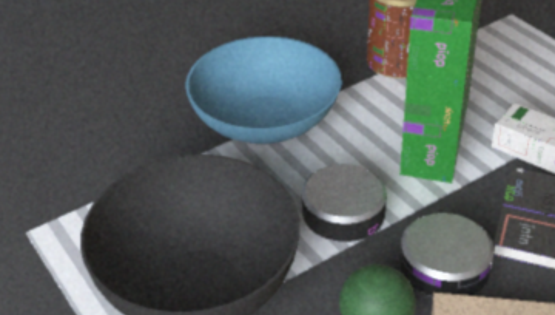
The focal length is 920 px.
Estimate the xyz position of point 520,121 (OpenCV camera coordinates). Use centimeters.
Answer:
(26.1, -4.0, 99.9)

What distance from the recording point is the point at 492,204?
95.6 cm

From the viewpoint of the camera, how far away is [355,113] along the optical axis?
107.0 centimetres

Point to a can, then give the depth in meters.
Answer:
(390, 22), 1.063 meters

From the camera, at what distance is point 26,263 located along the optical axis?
0.911m

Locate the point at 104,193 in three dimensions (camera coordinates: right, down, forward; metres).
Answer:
(-0.164, 0.034, 0.864)

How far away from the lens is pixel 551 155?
0.974 meters

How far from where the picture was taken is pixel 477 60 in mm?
1141

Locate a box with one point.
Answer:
(546, 141)

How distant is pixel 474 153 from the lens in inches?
39.85

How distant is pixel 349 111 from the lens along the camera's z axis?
3.519ft

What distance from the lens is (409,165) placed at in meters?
0.977
